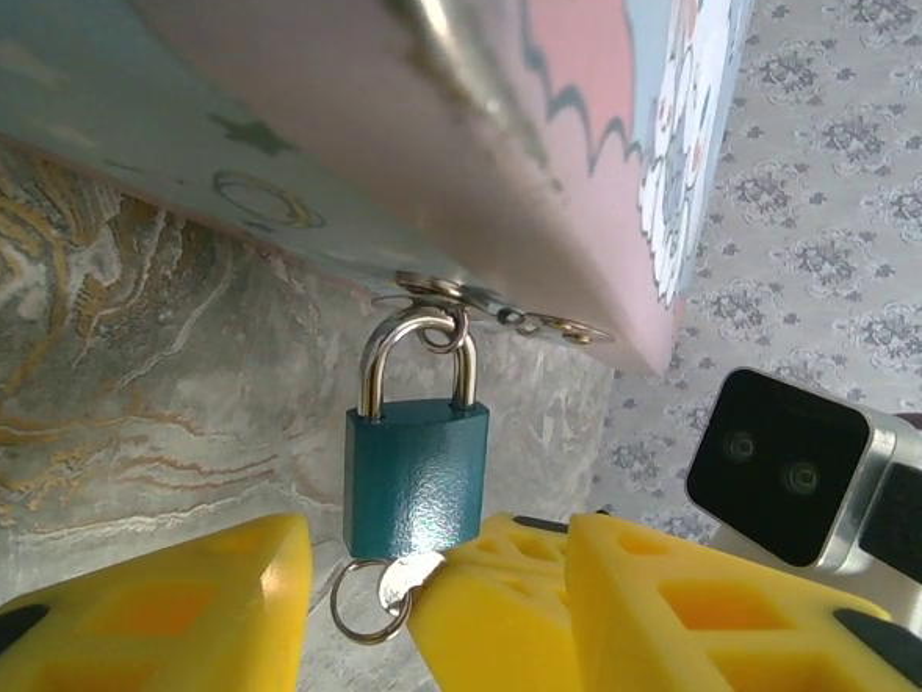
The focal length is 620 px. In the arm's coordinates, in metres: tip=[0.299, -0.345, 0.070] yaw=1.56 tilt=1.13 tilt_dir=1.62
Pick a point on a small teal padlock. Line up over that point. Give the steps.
Small teal padlock: pixel (415, 453)
Where the gripper would land: (374, 526)
Error right in the picture ~ 0.008 m
Error up in the picture ~ 0.010 m
Picture right, in the arm's axes = (cos(yaw), sin(yaw)) = (cos(1.56), sin(1.56)) = (0.011, 1.000)
Picture up, in the arm's axes = (-sin(yaw), cos(yaw)) = (-1.000, 0.011)
Move = error right * picture right + error up * picture up = 0.008 * (0.011, 1.000) + 0.010 * (-1.000, 0.011) = (-0.010, 0.008) m
New position = tip + move = (0.299, -0.345) + (-0.010, 0.008) = (0.289, -0.337) m
Distance to move = sqrt((-0.010)**2 + 0.008**2) = 0.013 m
Lined up to begin with (within 0.02 m)? 0.013 < 0.02, so yes
